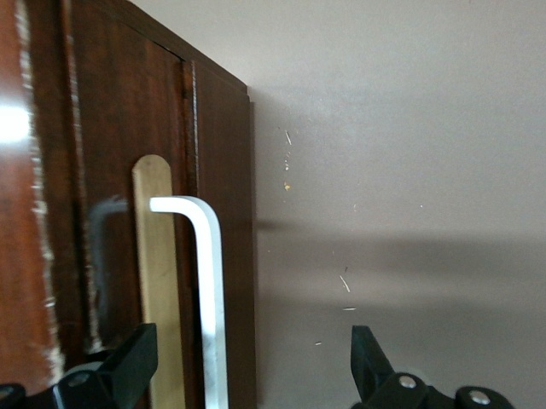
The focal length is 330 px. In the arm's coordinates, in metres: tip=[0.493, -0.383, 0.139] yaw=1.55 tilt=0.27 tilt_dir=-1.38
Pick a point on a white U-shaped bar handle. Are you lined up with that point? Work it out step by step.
White U-shaped bar handle: pixel (210, 290)
Going straight down, the gripper lands at: (306, 252)
Offset right in the image: about -0.019 m
Offset up in the image: about 0.025 m (as if seen from straight overhead; perspective puts the point's pixel below the landing spot)
Image right, in the arm's axes = (cos(yaw), sin(yaw)) = (cos(1.55), sin(1.55)) = (0.021, 1.000)
Image up, in the arm's axes = (-sin(yaw), cos(yaw)) = (-1.000, 0.021)
Move = offset right * image right + offset up * image up = -0.019 * (0.021, 1.000) + 0.025 * (-1.000, 0.021) = (-0.025, -0.018) m
New position = tip + move = (0.493, -0.383) + (-0.025, -0.018) = (0.468, -0.401) m
Distance to move = sqrt((-0.025)^2 + (-0.018)^2) = 0.031 m
Lined up (within 0.02 m)? 0.031 >= 0.02, so no
